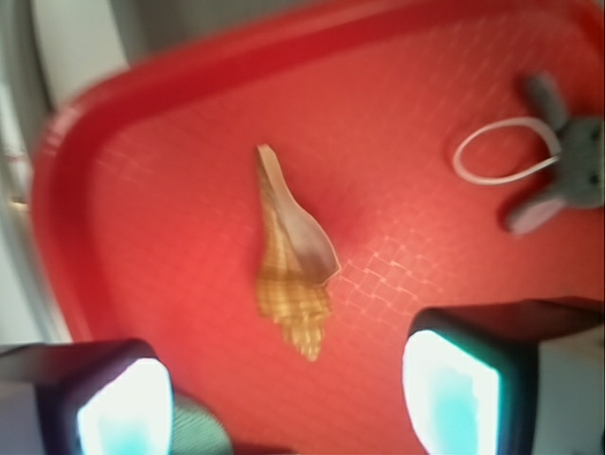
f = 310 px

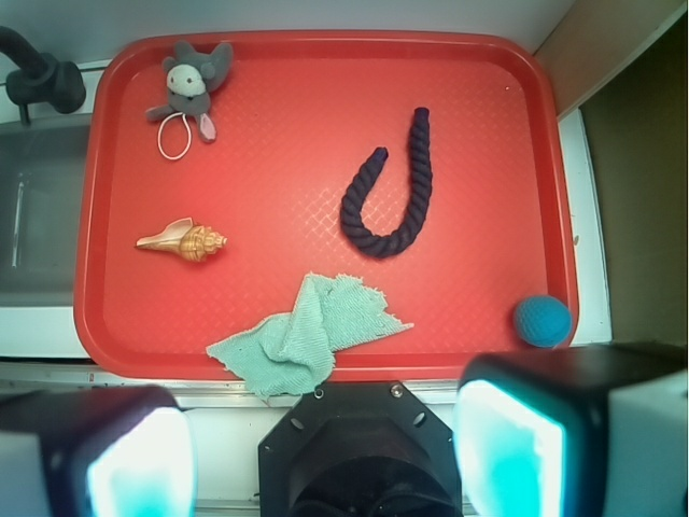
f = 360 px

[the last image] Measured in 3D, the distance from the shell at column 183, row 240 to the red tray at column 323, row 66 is 190 mm.
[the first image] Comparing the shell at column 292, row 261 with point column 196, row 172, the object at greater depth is point column 196, row 172.
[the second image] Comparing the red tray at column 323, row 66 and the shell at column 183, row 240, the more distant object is the red tray.
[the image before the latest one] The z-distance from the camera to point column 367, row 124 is 125 mm.
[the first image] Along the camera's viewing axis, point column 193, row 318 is 138 mm out.
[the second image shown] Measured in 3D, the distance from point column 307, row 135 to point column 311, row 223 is 75 mm.
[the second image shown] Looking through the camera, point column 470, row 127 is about 296 mm away.
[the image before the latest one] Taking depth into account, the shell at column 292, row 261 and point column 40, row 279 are 119 mm apart.
